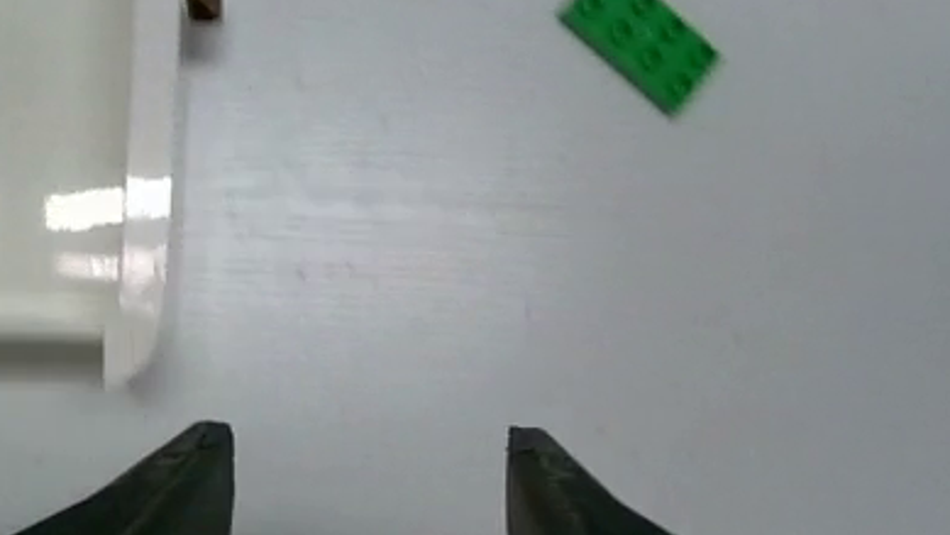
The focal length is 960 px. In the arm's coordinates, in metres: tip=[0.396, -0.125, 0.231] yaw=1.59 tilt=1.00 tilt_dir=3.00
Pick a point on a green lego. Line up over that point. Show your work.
Green lego: at (631, 30)
Going straight down, the gripper lands at: (246, 435)
Offset right in the image ~ 0.147 m
Offset up in the image ~ 0.162 m
Image right, in the arm's axes = (cos(yaw), sin(yaw)) = (cos(1.59), sin(1.59)) = (-0.019, 1.000)
Image up, in the arm's axes = (-sin(yaw), cos(yaw)) = (-1.000, -0.019)
Move = offset right * image right + offset up * image up = 0.147 * (-0.019, 1.000) + 0.162 * (-1.000, -0.019) = (-0.165, 0.144) m
Goal = tip + move = (0.396, -0.125) + (-0.165, 0.144) = (0.231, 0.019) m
Distance to move = sqrt((-0.165)**2 + 0.144**2) = 0.219 m
Lined up already (within 0.02 m)? 0.219 >= 0.02, so no
